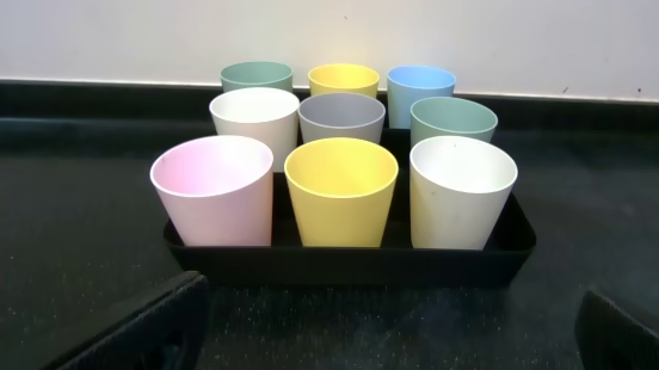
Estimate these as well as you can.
width of the yellow cup near column 340, row 170 in scene = 0.066 meters
farther of the green cup near column 444, row 116 and the black tray = the green cup
distance between the black tray near column 284, row 263 and the green cup near column 444, row 116 = 0.199 meters
